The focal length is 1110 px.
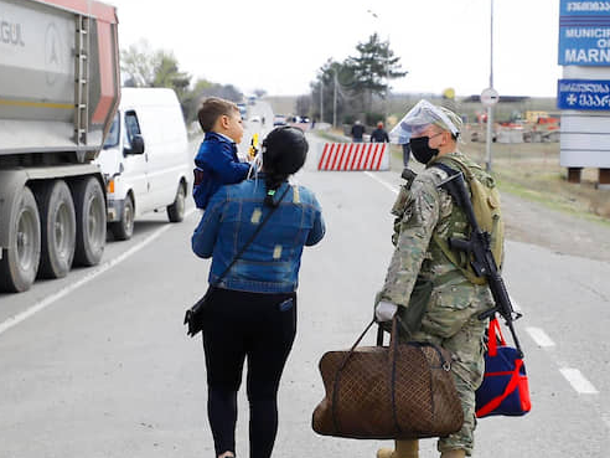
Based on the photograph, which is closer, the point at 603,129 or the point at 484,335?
the point at 484,335

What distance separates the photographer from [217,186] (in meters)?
5.05

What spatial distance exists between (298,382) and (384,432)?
265 centimetres

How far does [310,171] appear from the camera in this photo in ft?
137

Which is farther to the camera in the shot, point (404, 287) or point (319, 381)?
point (319, 381)

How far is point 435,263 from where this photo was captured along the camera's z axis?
529 centimetres

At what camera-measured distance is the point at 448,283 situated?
5.25 meters

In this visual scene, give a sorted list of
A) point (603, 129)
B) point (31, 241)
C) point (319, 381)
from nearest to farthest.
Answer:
point (319, 381), point (31, 241), point (603, 129)

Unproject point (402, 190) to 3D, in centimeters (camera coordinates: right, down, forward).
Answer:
(47, -18, 532)

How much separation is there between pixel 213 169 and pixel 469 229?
1.25 m

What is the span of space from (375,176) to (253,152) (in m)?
32.7

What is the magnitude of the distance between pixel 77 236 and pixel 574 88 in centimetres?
2631

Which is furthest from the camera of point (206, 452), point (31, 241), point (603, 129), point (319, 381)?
point (603, 129)

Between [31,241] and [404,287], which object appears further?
[31,241]

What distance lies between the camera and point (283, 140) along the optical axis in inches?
192

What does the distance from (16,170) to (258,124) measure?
6.20 meters

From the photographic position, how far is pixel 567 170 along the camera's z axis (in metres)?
41.3

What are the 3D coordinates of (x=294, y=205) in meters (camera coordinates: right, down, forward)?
(-0.05, -0.10, 4.91)

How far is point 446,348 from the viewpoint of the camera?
5.26 m

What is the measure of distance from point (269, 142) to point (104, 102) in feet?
35.1

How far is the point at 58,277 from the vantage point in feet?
43.8

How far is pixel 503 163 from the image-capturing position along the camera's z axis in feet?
185

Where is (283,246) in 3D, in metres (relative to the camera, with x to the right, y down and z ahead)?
(-0.10, 0.08, 4.93)
